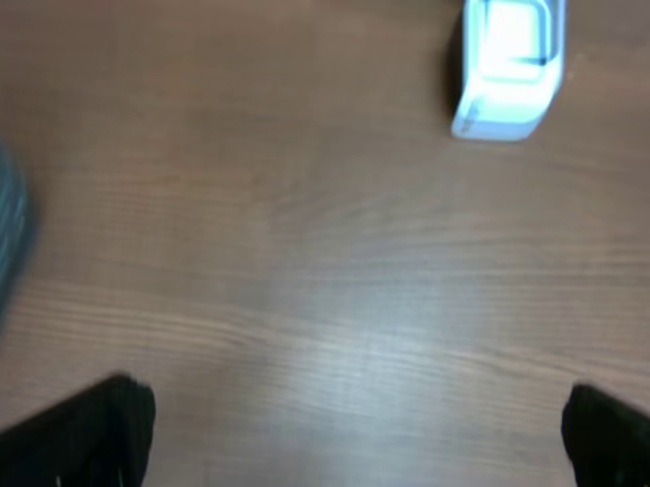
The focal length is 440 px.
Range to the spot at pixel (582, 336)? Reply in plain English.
By my estimate, the spot at pixel (582, 336) is 38.2 centimetres from the camera.

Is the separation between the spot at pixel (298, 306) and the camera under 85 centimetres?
yes

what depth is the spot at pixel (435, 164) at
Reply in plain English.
The z-distance from the camera to the spot at pixel (435, 164) is 43.6 centimetres.

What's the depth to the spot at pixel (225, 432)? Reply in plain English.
The z-distance from the camera to the spot at pixel (225, 432) is 33.7 centimetres.

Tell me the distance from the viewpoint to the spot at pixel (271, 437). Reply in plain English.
Relative to the camera, the spot at pixel (271, 437) sits at a depth of 33.8 centimetres.

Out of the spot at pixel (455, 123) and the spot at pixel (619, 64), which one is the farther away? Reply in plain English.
Of the spot at pixel (455, 123) and the spot at pixel (619, 64), the more remote from the camera is the spot at pixel (619, 64).

